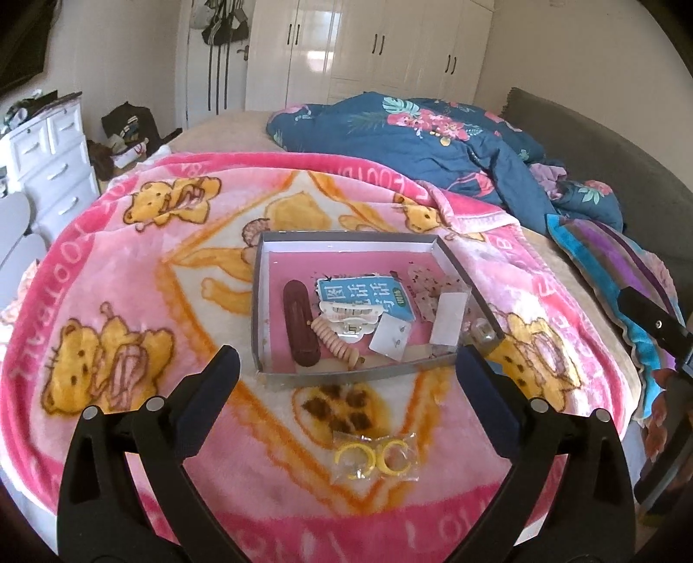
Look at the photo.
From the camera's point of view, which is nearer: pixel column 355, row 201 or pixel column 168, row 279? Answer: Pixel column 168, row 279.
From the camera's point of view, which is nearer: pixel column 436, row 281 or pixel column 429, row 355? Answer: Pixel column 429, row 355.
From the camera's point of view, which is nearer: pixel column 383, row 330 or pixel column 348, row 197? Answer: Pixel column 383, row 330.
Camera-to-pixel column 341, row 280 range? Answer: 38.2 cm.
Estimate, in the real 3D scene, the distance from pixel column 436, row 281 to pixel column 383, row 330. Answer: 11.0 cm.
Kindly provide the distance between pixel column 348, row 197 and pixel column 355, row 201. Answer: 2.0 cm.
How much is the distance from pixel column 168, row 279 to pixel column 341, row 280? Answer: 25.3 cm.
